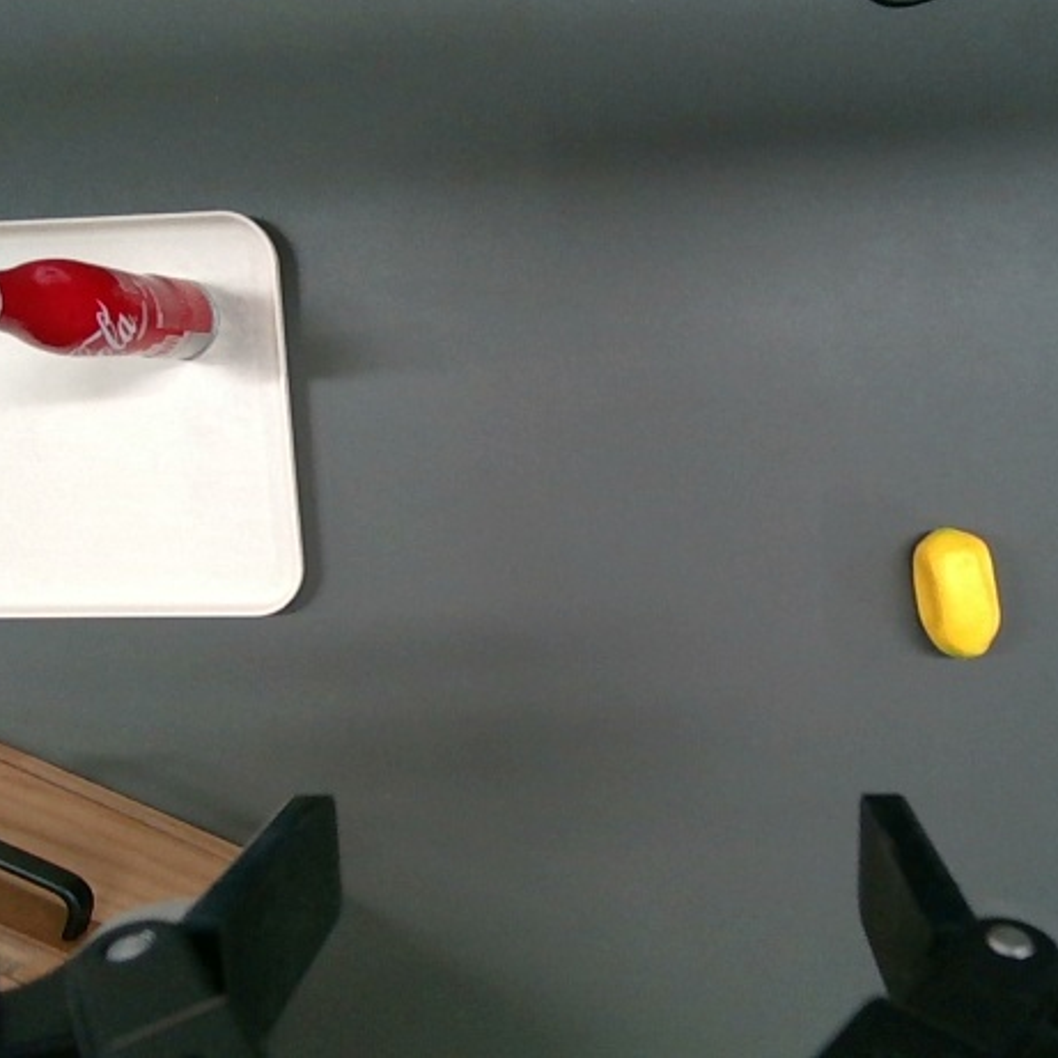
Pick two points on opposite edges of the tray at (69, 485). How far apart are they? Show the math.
Physical span ~ 26.6 cm
Edges: (100, 219), (100, 616)
Span in pixels = 616 - 219 = 397 px
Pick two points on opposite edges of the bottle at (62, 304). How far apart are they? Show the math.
Physical span ~ 4.8 cm
Edges: (61, 352), (64, 260)
Span in pixels = sqrt((64 - 61)**2 + (352 - 260)**2) = 92 px
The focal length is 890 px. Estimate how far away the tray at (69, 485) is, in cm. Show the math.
Distance = focal length * physical span / span in pixels = 890 * 26.6 / 397 = 59.6 cm
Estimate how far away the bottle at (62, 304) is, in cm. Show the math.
Distance = focal length * physical span / span in pixels = 890 * 4.8 / 92 = 46.4 cm
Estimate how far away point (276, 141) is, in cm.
55.7
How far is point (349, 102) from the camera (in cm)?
55.1
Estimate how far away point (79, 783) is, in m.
0.613
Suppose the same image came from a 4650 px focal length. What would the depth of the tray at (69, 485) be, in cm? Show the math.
Distance = focal length * physical span / span in pixels = 4650 * 26.6 / 397 = 311.6 cm
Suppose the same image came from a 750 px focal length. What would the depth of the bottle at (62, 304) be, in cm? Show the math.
Distance = focal length * physical span / span in pixels = 750 * 4.8 / 92 = 39.1 cm
